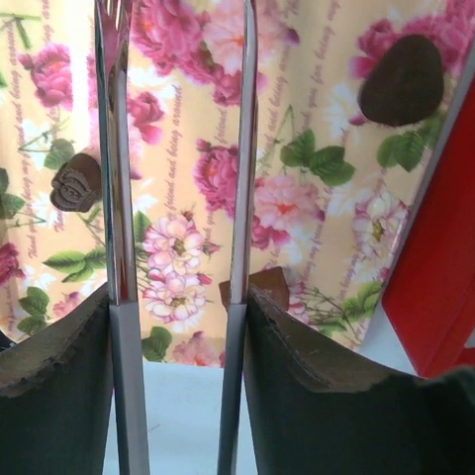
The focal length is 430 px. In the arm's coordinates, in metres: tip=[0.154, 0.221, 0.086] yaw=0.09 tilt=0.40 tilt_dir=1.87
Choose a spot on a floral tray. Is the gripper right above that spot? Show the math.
Floral tray: at (342, 163)
Spot straight below the gripper: (190, 201)
Error right in the picture: about 0.072 m
Error up in the picture: about 0.022 m
Picture right, in the arm's axes = (cos(yaw), sin(yaw)) = (cos(0.09), sin(0.09)) = (0.996, 0.090)
Picture up, in the arm's axes = (-sin(yaw), cos(yaw)) = (-0.090, 0.996)
Move = error right * picture right + error up * picture up = 0.072 * (0.996, 0.090) + 0.022 * (-0.090, 0.996) = (0.070, 0.028) m
Target = tip + move = (0.154, 0.221) + (0.070, 0.028) = (0.224, 0.249) m
Distance to move = sqrt(0.070^2 + 0.028^2) = 0.075 m
Lined up (within 0.02 m)? 0.075 >= 0.02, so no
